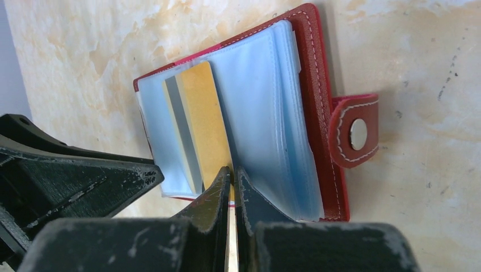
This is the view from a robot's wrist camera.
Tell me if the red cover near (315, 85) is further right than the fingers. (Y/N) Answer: Y
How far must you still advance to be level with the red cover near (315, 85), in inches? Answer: 0.3 inches
